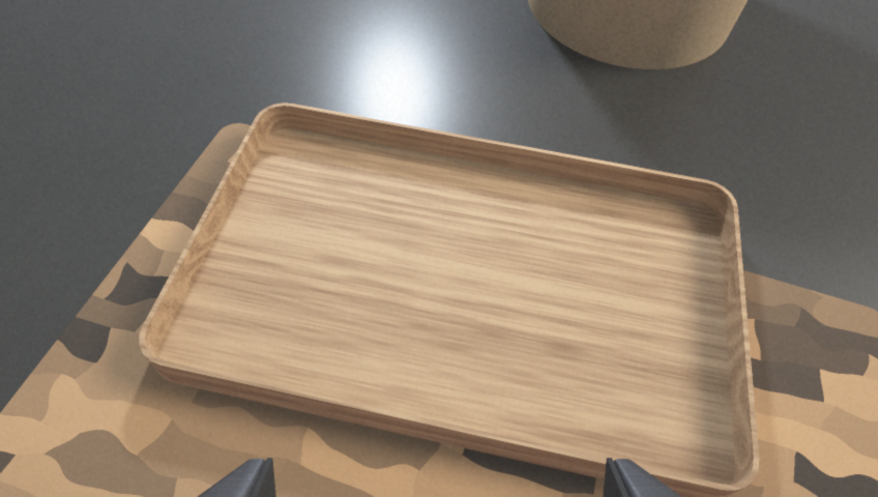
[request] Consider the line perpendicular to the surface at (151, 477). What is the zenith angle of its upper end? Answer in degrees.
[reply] 0
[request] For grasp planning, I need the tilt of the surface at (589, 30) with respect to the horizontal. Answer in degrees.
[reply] 88
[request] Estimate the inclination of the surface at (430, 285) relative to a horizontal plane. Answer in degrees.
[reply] 0
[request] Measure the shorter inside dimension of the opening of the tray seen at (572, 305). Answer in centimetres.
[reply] 16.2
